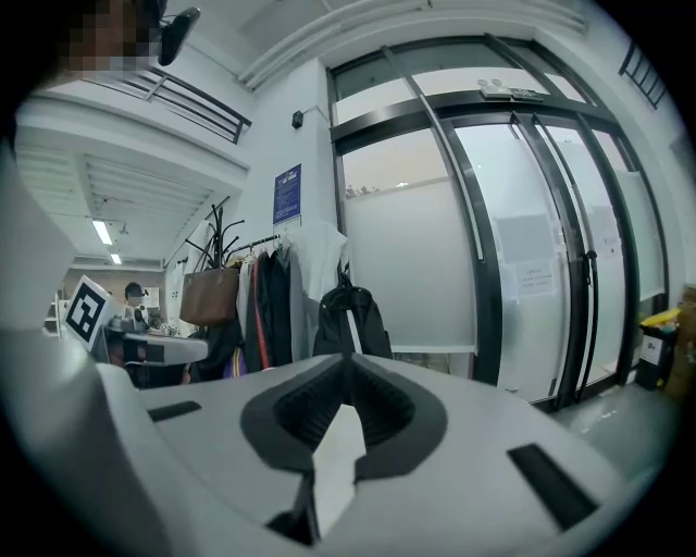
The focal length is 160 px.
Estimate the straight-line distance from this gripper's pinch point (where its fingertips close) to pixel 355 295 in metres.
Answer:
0.647

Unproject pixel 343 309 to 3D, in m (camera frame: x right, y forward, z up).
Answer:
(-0.011, 0.736, -0.153)

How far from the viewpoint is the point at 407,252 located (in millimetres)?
1117

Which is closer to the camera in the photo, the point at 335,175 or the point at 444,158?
the point at 444,158

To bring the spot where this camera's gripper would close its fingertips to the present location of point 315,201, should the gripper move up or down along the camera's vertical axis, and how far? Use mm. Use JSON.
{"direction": "up", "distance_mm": 554}

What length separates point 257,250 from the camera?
1.079 metres

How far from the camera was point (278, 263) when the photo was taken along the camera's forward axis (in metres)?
0.814

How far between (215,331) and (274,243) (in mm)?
621

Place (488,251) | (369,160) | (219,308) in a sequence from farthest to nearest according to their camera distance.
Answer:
(369,160) → (488,251) → (219,308)

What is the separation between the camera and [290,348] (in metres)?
0.731

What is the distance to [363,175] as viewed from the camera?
1299 mm

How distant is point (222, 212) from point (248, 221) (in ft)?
1.767

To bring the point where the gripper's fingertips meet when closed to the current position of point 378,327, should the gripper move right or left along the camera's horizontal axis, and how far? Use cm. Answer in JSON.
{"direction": "right", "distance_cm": 14.6}

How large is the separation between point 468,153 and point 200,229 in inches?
77.46

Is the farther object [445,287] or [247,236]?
[247,236]

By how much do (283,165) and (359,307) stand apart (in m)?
1.360

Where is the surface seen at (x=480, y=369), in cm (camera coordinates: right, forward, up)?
(87.3, 80.0, -60.7)

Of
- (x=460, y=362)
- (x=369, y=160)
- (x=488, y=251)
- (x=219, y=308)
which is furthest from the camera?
(x=369, y=160)

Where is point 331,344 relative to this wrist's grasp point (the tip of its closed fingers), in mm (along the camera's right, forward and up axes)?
(-47, 484, -206)

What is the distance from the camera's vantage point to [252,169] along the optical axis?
1.482 m

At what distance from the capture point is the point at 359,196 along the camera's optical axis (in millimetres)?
1303

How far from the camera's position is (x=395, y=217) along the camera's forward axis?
3.817 ft

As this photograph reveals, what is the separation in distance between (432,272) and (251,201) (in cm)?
171.6

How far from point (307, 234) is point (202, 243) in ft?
2.267

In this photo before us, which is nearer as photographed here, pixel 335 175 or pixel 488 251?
pixel 488 251

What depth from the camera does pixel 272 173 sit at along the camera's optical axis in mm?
1292

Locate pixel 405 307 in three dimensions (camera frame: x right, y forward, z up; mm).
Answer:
(424, 1118, -224)
